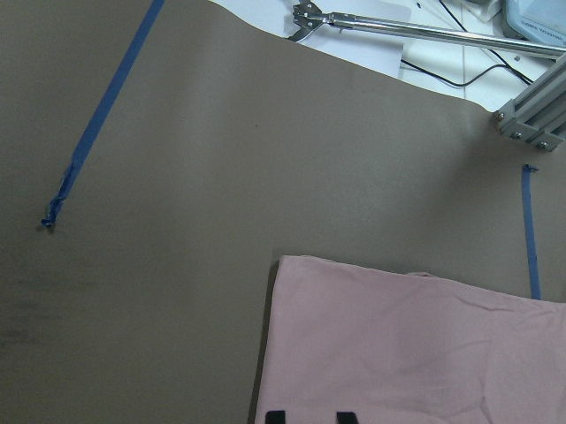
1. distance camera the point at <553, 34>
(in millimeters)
About 692 millimeters.
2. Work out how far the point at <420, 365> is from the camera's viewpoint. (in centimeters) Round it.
About 31 centimeters.
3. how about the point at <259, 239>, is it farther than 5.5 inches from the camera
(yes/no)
Yes.
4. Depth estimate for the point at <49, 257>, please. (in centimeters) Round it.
About 27 centimeters.
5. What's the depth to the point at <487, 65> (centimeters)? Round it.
About 66 centimeters.
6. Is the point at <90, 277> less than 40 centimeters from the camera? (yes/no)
Yes.
